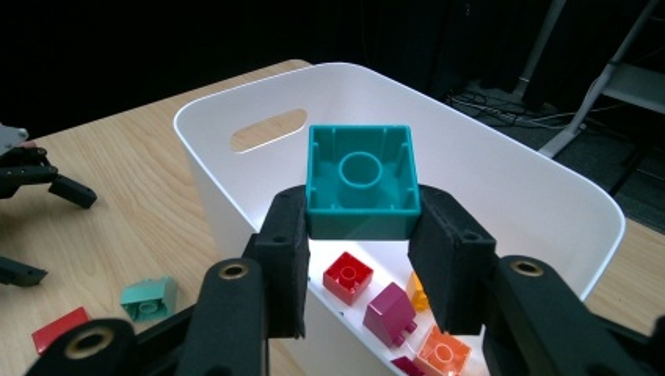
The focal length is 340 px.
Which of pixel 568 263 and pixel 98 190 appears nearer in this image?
pixel 568 263

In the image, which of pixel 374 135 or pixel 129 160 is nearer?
pixel 374 135

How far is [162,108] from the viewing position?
51.5cm

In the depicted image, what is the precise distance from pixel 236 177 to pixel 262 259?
0.840 ft

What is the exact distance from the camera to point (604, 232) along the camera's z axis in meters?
0.192

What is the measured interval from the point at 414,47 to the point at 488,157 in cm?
143.4

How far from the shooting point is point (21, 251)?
32.0 centimetres

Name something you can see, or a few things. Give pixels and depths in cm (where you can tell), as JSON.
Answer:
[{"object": "teal square brick", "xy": [361, 182]}, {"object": "light teal brick", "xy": [149, 300], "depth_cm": 26.0}, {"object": "white bin", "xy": [486, 165], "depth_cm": 25.6}]

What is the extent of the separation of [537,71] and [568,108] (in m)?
0.287

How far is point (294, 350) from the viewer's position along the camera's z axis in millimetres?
241

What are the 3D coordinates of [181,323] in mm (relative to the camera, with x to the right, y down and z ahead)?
(-29, 26, 64)

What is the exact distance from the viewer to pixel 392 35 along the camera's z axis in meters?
1.483

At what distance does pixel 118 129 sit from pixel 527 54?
2.145 metres

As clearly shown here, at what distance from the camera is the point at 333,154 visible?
11.2 centimetres

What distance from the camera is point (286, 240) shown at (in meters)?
0.073

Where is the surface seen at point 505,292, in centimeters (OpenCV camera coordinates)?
(3.3, 2.0, 6.4)

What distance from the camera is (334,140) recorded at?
0.355ft

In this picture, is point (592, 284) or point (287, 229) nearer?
point (287, 229)
